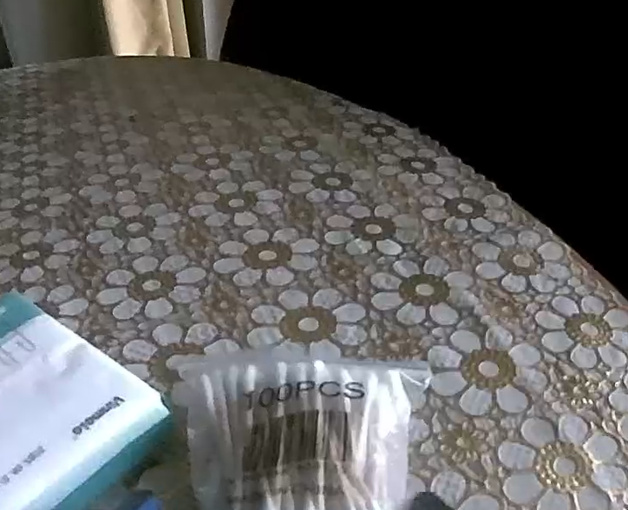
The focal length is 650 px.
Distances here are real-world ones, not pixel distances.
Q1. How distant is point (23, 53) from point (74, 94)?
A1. 1.321m

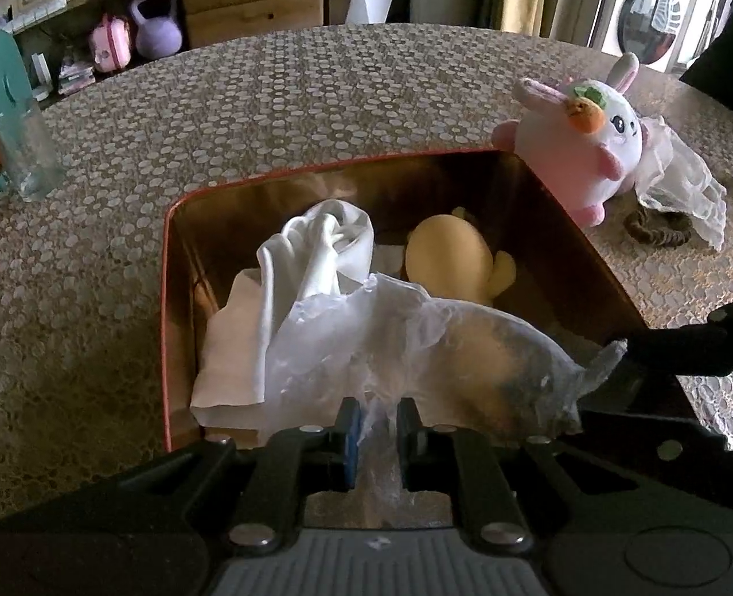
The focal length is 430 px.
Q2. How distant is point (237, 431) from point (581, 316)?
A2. 0.164m

